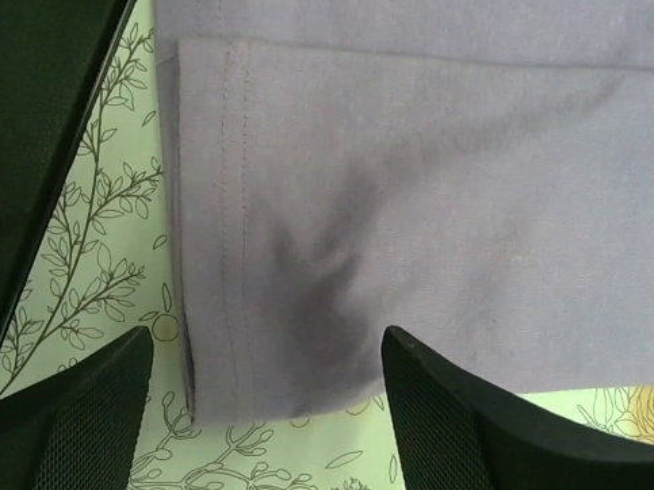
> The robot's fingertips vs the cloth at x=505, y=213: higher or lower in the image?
lower
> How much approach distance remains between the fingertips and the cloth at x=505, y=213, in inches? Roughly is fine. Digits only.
2
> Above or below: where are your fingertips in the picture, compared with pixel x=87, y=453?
above
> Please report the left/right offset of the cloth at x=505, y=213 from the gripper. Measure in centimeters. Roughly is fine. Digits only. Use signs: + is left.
-8
